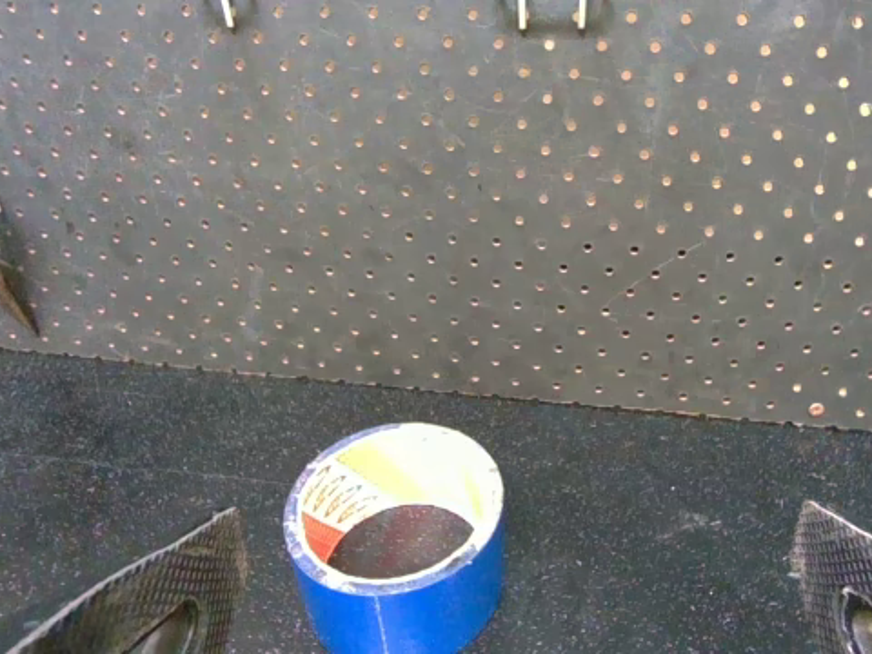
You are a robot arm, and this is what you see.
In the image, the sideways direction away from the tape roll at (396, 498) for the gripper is right.
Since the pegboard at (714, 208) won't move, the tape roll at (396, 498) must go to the right in the image to meet it.
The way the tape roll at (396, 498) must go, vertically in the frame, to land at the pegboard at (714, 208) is up.
